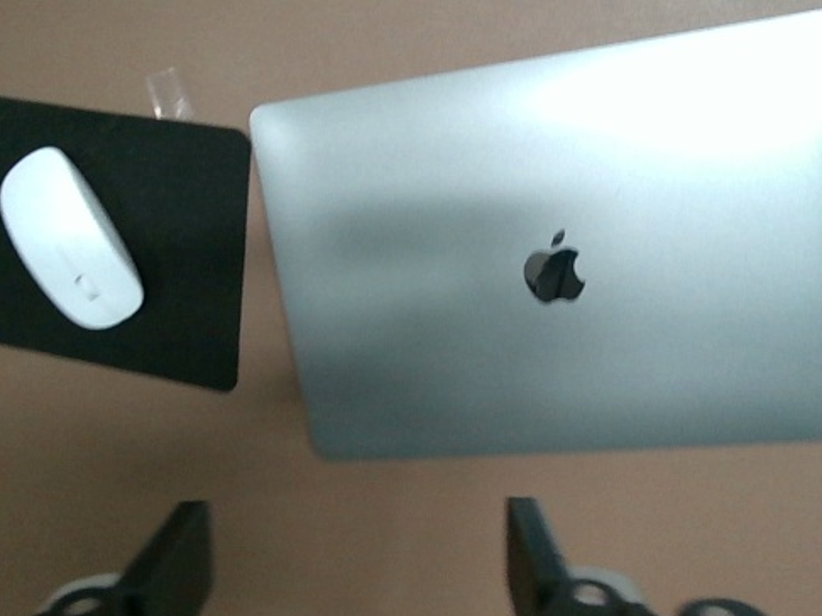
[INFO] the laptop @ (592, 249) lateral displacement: 4.3 inches to the right
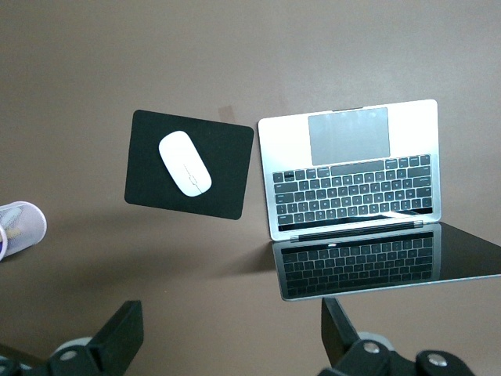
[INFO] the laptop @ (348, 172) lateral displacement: 6.8 inches to the right
